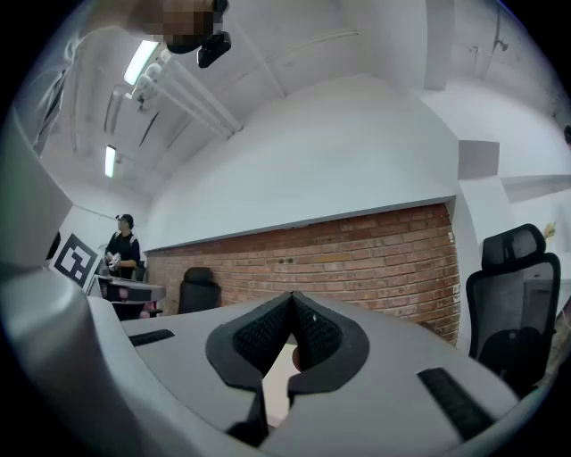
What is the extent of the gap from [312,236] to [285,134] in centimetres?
91.9

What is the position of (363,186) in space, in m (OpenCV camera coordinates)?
(0.394, -0.228, 0.669)

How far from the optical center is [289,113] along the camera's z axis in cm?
111.5

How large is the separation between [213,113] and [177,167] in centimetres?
188.1

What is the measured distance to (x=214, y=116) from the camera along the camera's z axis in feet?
3.94

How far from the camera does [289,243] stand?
0.94m

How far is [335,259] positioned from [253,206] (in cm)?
67.8

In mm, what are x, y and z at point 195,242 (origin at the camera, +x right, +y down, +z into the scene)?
(-1049, 159, 1295)

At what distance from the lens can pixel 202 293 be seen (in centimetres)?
107.0

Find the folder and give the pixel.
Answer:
(278, 381)

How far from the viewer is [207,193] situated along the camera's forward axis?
1.35m

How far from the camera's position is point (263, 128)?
1217 mm

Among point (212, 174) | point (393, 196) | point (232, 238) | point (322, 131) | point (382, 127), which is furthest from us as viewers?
point (212, 174)

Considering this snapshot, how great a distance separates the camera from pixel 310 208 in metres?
0.77

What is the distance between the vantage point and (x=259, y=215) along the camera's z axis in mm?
929

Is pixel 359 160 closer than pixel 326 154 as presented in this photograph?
Yes

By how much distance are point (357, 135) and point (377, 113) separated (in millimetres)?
295

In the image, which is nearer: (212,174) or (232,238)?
(232,238)
